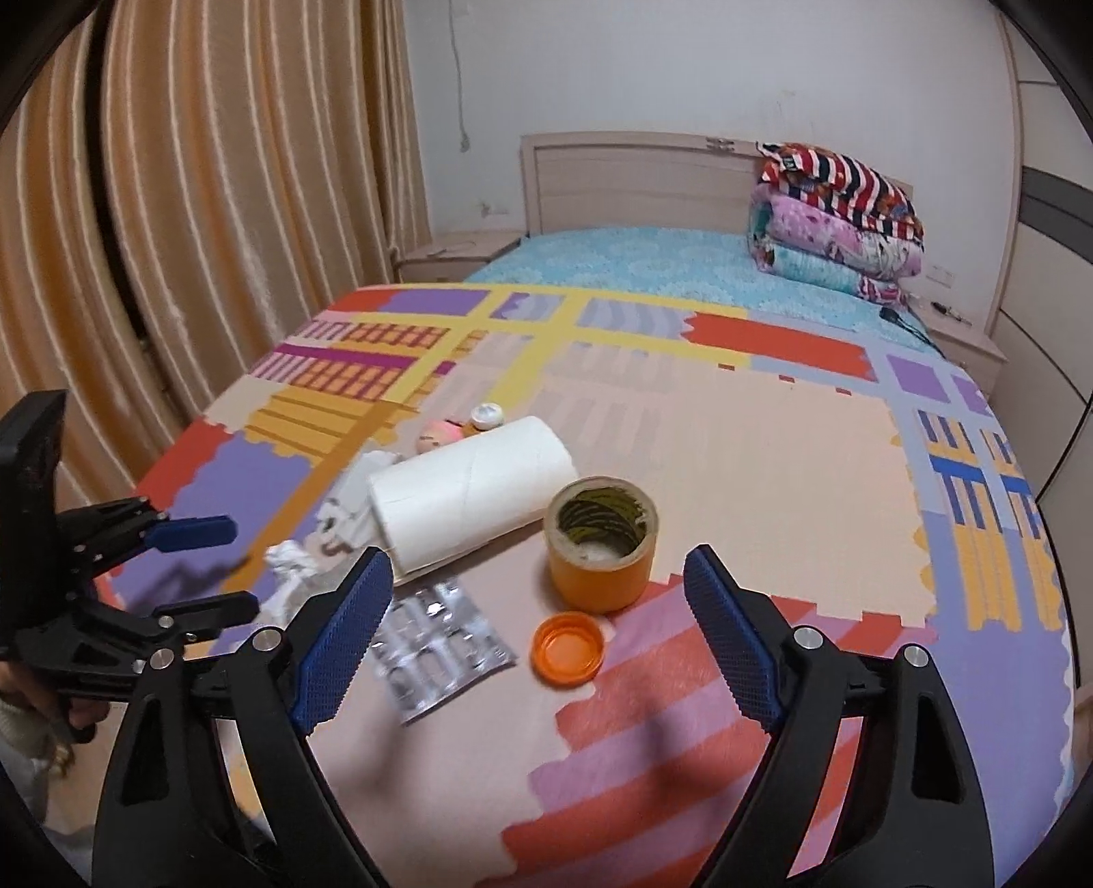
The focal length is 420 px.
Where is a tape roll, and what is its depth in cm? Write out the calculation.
Position in the image: (598, 522)
Edges: (595, 477), (611, 611)
Apparent size = √((611 − 595)² + (611 − 477)²) = 135 px
Physical size ≈ 5.9 cm
Distance = focal length × physical size / apparent size = 420 × 5.9 / 135 = 18.4 cm
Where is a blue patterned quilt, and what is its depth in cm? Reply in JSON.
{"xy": [708, 266], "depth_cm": 124.3}
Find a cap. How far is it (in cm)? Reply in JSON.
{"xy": [567, 643], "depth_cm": 16.4}
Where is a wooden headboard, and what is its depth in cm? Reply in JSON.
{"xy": [582, 180], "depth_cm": 164.2}
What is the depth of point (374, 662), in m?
0.164
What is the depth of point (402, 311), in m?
0.440
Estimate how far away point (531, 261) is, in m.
1.425
